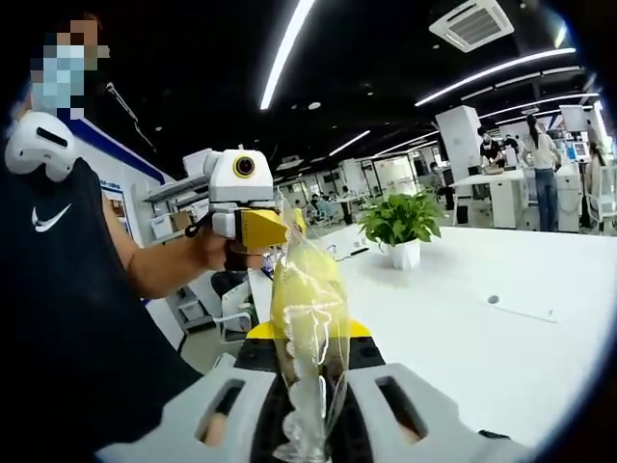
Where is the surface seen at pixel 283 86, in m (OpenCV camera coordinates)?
(-0.371, -2.012, 2.380)

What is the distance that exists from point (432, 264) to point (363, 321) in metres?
0.412

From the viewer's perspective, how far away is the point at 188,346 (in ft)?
5.976

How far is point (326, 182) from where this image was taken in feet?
19.314

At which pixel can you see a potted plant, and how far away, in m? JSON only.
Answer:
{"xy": [400, 228], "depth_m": 0.694}

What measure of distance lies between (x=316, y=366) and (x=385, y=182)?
5836 millimetres

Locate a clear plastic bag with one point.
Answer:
[307,298]

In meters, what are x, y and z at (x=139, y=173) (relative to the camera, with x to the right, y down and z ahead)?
(-2.394, -0.759, 2.023)

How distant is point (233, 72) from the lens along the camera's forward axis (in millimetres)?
1751

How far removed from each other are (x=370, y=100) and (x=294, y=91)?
1.659 metres

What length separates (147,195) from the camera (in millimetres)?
1871

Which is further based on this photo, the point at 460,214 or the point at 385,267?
the point at 460,214

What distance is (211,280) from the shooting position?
1.483 metres

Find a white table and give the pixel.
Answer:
[482,338]

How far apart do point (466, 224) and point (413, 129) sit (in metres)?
3.440

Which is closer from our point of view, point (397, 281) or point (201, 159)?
point (397, 281)

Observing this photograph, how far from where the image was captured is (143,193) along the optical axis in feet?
6.834

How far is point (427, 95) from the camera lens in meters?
2.940

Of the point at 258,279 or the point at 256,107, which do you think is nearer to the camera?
the point at 258,279

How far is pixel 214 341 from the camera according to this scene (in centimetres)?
186.7
